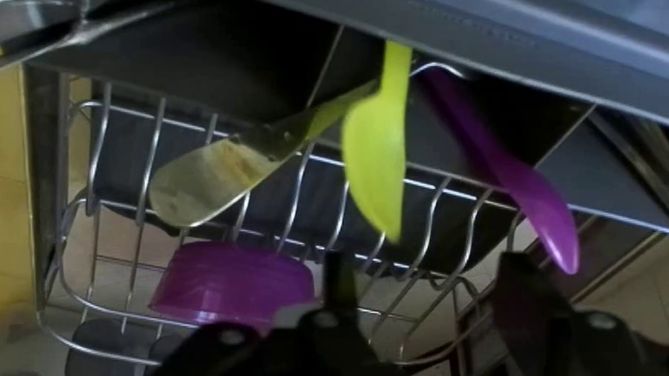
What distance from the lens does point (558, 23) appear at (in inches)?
9.15

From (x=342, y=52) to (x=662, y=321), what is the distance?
46.5 centimetres

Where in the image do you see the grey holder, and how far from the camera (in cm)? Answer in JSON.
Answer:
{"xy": [407, 6], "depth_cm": 21.3}

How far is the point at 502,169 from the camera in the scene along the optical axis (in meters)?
0.25

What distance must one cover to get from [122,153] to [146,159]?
3.1cm

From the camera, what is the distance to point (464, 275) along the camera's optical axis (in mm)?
482

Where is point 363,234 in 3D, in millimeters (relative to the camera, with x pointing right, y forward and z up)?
(21, 442, -33)

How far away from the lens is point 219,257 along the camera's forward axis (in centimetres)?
40.5

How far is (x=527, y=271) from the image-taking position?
0.15 meters

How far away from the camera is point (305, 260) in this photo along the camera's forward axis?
44.4 cm

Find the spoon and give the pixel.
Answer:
(377, 159)

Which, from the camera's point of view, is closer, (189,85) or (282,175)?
(189,85)

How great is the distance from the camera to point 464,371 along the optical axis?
0.49 meters

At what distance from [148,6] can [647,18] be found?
0.635 feet

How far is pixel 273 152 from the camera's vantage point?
8.71 inches

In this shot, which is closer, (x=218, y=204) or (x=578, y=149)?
(x=218, y=204)

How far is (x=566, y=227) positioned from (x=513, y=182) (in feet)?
0.08

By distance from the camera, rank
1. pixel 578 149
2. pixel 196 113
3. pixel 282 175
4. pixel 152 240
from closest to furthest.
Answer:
pixel 578 149
pixel 196 113
pixel 282 175
pixel 152 240

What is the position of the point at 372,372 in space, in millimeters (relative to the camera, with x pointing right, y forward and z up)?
(6, 99, -30)

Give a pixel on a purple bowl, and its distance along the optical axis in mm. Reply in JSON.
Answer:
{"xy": [231, 282], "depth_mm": 391}

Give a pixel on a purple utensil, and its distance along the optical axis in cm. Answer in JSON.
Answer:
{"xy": [514, 176], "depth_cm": 24.5}
